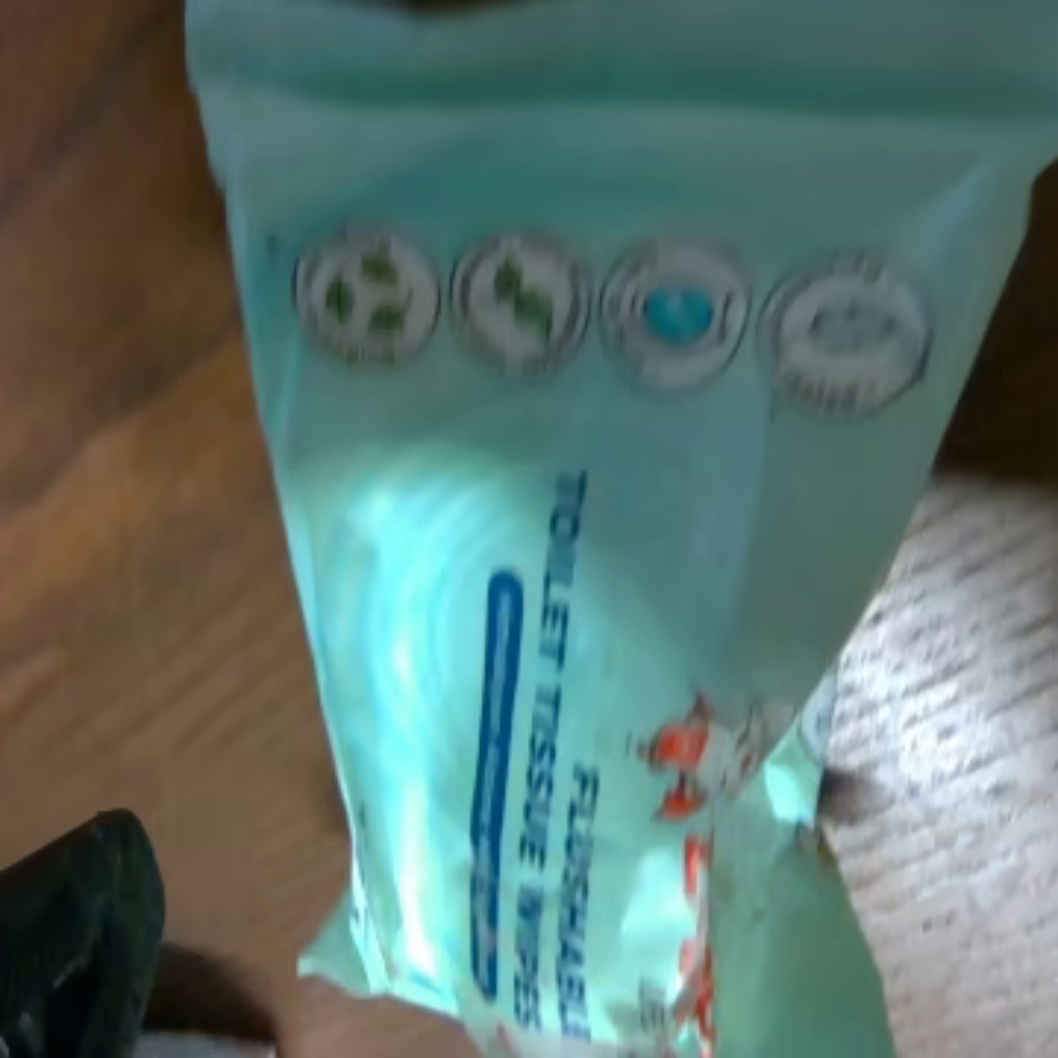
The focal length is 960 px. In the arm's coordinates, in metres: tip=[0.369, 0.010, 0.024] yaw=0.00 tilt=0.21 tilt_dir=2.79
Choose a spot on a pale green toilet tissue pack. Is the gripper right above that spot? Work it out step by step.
Pale green toilet tissue pack: at (624, 221)
Going straight down, the gripper lands at: (619, 870)
Offset right in the picture ≈ -0.002 m
Offset up in the picture ≈ 0.062 m
Picture right, in the arm's axes = (cos(yaw), sin(yaw)) = (cos(0.00), sin(0.00)) = (1.000, 0.000)
Picture up, in the arm's axes = (-sin(yaw), cos(yaw)) = (0.000, 1.000)
Move = offset right × picture right + offset up × picture up = -0.002 × (1.000, 0.000) + 0.062 × (0.000, 1.000) = (-0.002, 0.062) m
New position = tip + move = (0.369, 0.010) + (-0.002, 0.062) = (0.367, 0.072) m
Distance to move = √((-0.002)² + 0.062²) = 0.062 m
Lined up (within 0.02 m)? 0.062 ≥ 0.02, so no
